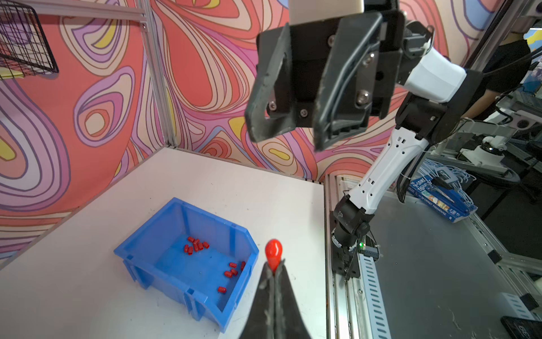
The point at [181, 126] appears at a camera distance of eighty-seven centimetres.
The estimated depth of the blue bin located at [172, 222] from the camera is forty-eight centimetres.
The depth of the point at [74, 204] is fifty-six centimetres.
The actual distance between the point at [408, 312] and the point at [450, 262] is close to twenty-four centimetres.
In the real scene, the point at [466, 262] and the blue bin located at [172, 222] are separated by eighty-four centimetres, point to point.
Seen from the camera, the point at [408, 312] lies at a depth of forty-four centimetres.
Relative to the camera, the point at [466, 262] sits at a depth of fifty-six centimetres.
